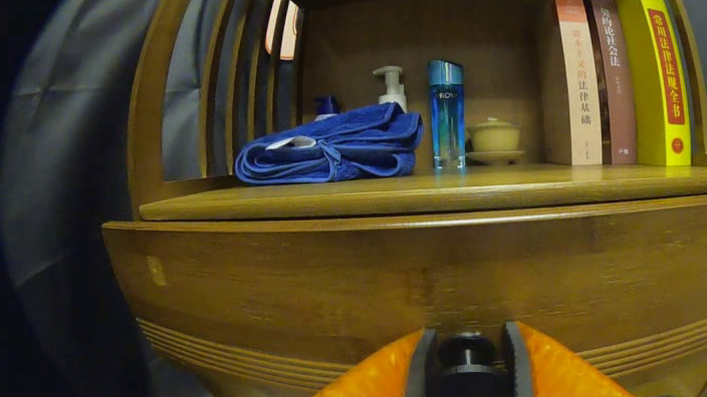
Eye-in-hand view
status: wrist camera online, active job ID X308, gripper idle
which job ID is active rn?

The active job ID is X308.

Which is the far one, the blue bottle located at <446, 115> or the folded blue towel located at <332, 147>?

The blue bottle.

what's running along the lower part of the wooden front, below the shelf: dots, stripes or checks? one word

Stripes

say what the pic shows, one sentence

A gripper with orange fingers is in front of a wooden shelf holding a blue towel, some bottles, a lidded cup and a few books.

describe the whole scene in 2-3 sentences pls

A wooden shelf holds a folded blue towel on the left, a blue bottle and a white pump bottle near the middle, and a small lidded cup on a saucer. Three books with Chinese text on their spines stand upright on the right. Orange gripper fingers show at the bottom, and dark grey fabric hangs on the left.

